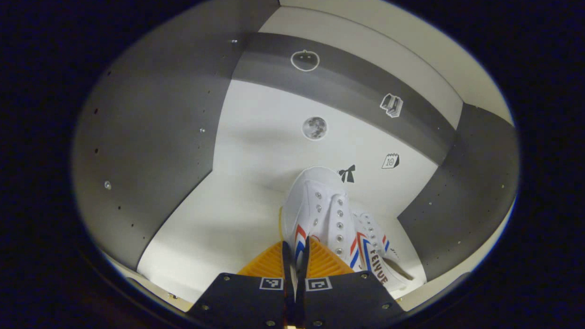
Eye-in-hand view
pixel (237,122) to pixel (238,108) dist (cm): 1.9
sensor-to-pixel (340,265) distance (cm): 8.0
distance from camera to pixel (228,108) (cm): 15.8
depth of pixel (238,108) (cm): 15.9
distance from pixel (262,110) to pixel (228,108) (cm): 4.3
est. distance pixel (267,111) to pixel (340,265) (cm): 18.3
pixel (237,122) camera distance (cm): 16.7
